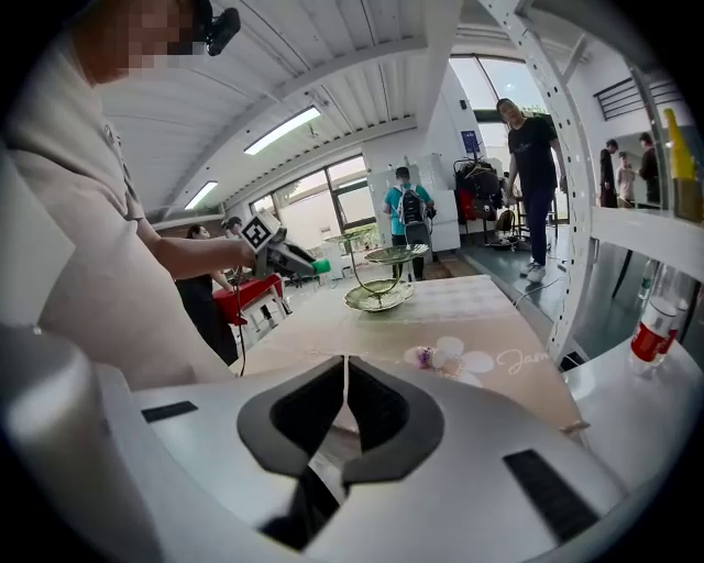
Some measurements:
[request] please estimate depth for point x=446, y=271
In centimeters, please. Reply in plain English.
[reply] Roughly 225 centimetres from the viewpoint.
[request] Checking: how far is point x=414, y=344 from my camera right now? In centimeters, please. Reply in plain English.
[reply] About 36 centimetres from the camera.
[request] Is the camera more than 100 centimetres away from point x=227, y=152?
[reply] yes
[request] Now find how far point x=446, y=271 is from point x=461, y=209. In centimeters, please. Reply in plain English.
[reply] roughly 128 centimetres
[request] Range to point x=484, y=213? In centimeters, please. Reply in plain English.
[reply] Point x=484, y=213 sits about 212 centimetres away.
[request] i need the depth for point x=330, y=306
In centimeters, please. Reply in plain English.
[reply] 68 centimetres from the camera.
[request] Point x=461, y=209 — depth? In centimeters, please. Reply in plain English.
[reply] 251 centimetres.
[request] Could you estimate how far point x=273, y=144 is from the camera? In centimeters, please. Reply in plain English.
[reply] Roughly 245 centimetres from the viewpoint.
